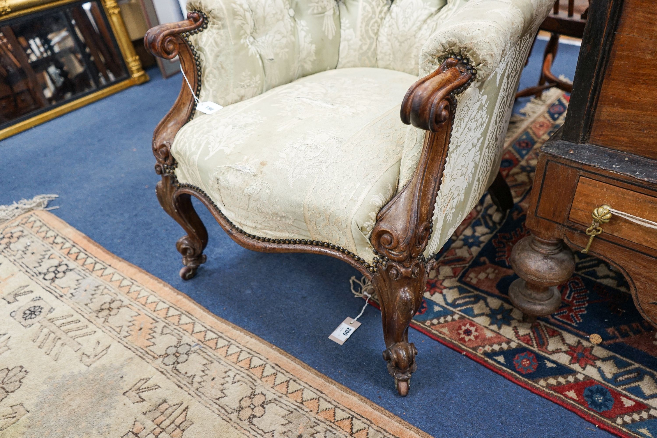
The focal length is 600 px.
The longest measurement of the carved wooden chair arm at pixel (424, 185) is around 36.5 cm.
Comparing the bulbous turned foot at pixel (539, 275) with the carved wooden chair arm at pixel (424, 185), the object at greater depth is the bulbous turned foot.
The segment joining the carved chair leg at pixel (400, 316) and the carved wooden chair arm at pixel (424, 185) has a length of 26.4 cm.
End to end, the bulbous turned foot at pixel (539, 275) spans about 17.1 cm.
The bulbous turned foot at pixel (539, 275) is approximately 11.3 cm in width.
